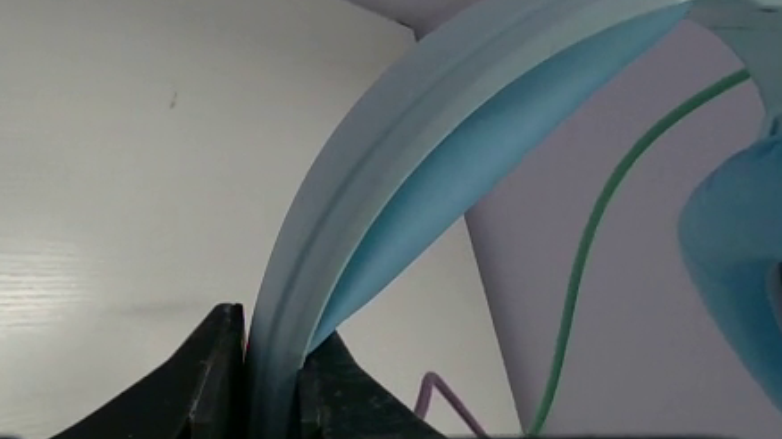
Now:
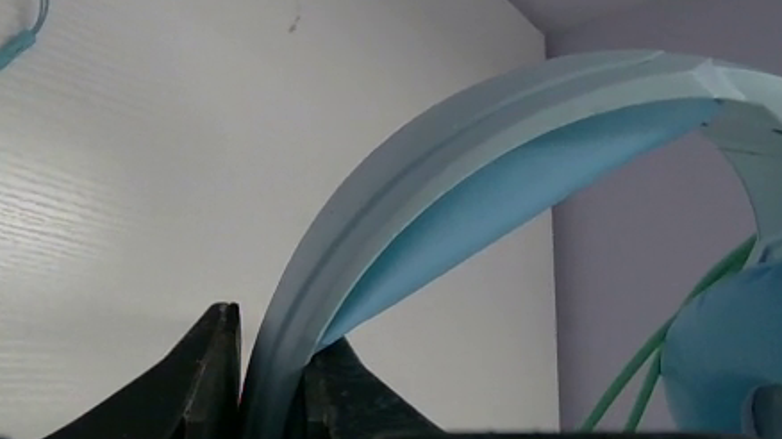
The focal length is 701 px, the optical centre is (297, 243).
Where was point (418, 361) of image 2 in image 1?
[352, 339]
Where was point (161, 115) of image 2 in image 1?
[79, 208]
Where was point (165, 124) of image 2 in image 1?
[84, 214]
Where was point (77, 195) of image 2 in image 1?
[29, 289]
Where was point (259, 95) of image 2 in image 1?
[157, 167]
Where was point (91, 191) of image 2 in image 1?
[39, 283]
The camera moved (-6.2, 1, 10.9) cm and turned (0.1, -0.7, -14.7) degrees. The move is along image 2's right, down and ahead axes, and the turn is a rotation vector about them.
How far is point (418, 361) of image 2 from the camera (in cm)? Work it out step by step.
Same point in image 1: (352, 339)
Lens distortion: small
Corrected for the turn = (352, 339) rotated by (-0.1, 0.7, 14.7) degrees = (334, 352)
Disparity in x = 334 − 418 = -84 px
Pixels from centre = 334 − 297 = 37 px
Depth = (focal length × move right − pixels from centre × move ahead) ÷ disparity = (701 × (-6.2) − 37 × 10.9) ÷ (-84) = (-4346.2 − 403.3) ÷ (-84) = -4749.5 ÷ (-84) = 56.5 cm
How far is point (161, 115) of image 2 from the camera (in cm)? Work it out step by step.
Same point in image 1: (79, 208)
Lens distortion: small
Corrected for the turn = (79, 208) rotated by (-0.1, 0.7, 14.7) degrees = (104, 156)
Disparity in x = 104 − 161 = -57 px
Pixels from centre = 104 − 297 = -193 px
Depth = (focal length × move right − pixels from centre × move ahead) ÷ disparity = (701 × (-6.2) − (-193) × 10.9) ÷ (-57) = (-4346.2 − (-2103.7)) ÷ (-57) = -2242.5 ÷ (-57) = 39.3 cm
